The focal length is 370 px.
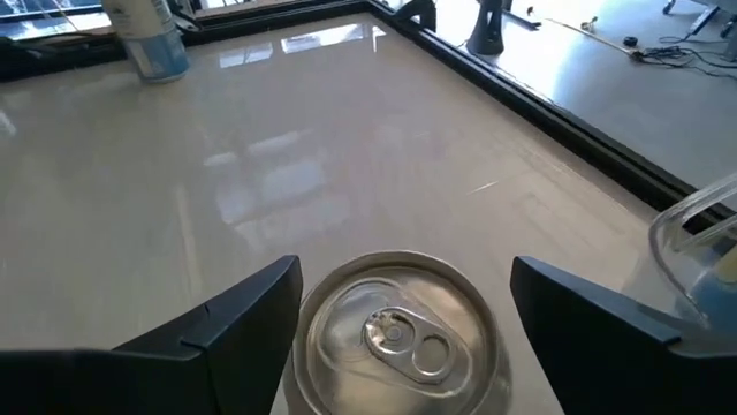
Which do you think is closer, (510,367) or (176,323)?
(176,323)

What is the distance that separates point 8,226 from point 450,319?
0.34m

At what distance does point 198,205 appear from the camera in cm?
29.8

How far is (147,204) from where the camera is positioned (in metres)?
0.30

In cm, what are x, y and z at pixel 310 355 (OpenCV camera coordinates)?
(-3.7, 8.3, 21.4)

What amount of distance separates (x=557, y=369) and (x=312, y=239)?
20.7 centimetres

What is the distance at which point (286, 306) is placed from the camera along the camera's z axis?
93 millimetres

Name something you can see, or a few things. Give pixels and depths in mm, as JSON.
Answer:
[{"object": "blue-and-white lemon soda can", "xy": [397, 334], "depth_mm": 221}]

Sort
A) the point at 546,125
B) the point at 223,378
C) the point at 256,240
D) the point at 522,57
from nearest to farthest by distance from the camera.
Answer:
1. the point at 223,378
2. the point at 256,240
3. the point at 546,125
4. the point at 522,57

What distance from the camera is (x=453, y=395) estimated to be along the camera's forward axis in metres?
0.20

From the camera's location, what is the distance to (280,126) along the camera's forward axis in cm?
37.3

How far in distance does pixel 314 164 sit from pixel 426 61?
0.23 m

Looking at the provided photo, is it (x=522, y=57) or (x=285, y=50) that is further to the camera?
(x=522, y=57)

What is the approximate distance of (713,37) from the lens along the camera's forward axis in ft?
8.13

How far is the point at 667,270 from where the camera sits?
24.3 centimetres

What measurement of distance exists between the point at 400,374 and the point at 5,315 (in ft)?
0.82

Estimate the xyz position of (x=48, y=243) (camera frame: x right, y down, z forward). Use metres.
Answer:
(-0.240, 0.025, 0.274)

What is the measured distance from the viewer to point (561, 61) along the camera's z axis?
7.654 feet
